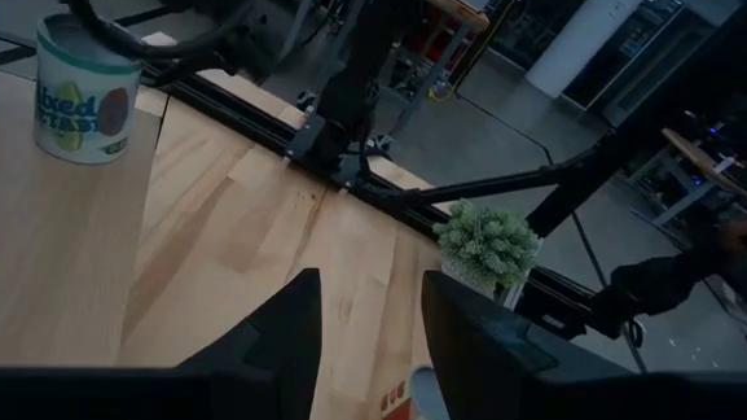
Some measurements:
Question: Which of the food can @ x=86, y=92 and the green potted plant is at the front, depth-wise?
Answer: food can

